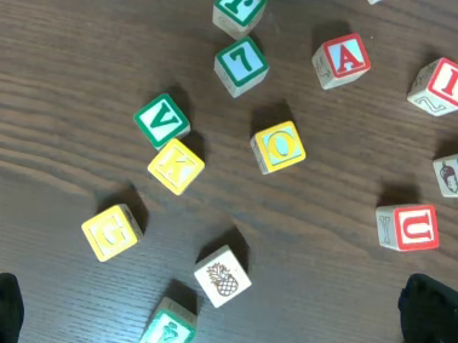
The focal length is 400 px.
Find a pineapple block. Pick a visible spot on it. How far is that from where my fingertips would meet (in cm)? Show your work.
Where the fingertips would meet: pixel (203, 297), depth ≈ 9.5 cm
Pineapple block: pixel (219, 273), depth ≈ 27.2 cm
Forward = object depth - fingertip depth = 27.2 - 9.5 = 17.7 cm
Right of the fingertips ≈ 0.9 cm
Down from the fingertips ≈ 4.6 cm
Distance = √(forward² + right² + down²) = √(17.7² + 0.9² + 4.6²) = 18.3 cm
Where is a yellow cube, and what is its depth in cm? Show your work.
Position in the image: (176, 165)
Edges: (160, 152), (192, 180)
Apparent size = √((192 - 160)² + (180 - 152)²) = 43 px
Physical size ≈ 3.0 cm
Distance = focal length × physical size / apparent size = 400 × 3.0 / 43 = 27.9 cm
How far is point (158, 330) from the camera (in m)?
0.27
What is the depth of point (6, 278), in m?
0.09
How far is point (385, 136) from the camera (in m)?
0.31
